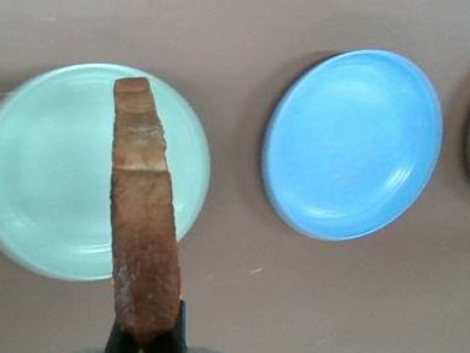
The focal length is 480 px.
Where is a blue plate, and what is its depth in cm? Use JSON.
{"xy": [355, 130], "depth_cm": 49.9}
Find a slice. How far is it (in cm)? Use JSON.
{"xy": [142, 211], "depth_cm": 12.6}
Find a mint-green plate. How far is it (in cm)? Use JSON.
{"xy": [40, 167], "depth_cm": 43.2}
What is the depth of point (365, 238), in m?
0.554
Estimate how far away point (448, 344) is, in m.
0.636
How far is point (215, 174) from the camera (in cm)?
48.4
